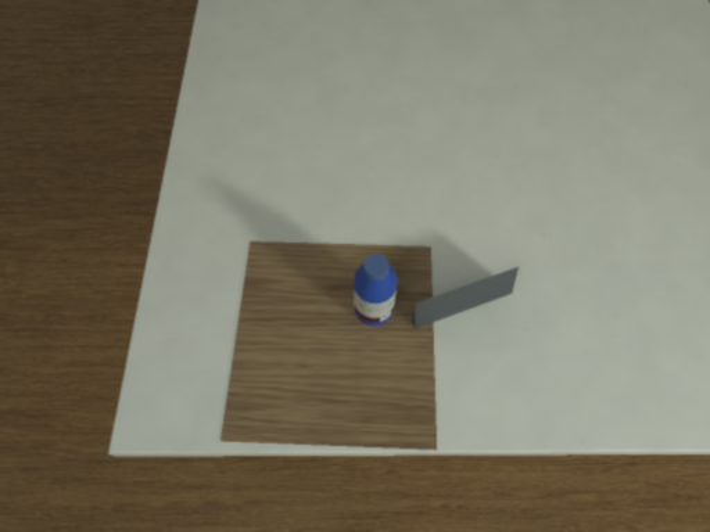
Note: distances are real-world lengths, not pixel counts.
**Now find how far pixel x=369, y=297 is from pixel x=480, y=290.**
approx. 16.8cm

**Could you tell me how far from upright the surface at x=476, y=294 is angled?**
approx. 12 degrees

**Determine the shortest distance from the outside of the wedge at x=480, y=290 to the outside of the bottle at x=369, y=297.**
approx. 2.8cm

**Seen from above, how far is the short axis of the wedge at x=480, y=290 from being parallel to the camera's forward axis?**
approx. 21 degrees

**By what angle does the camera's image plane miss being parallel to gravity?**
approx. 63 degrees

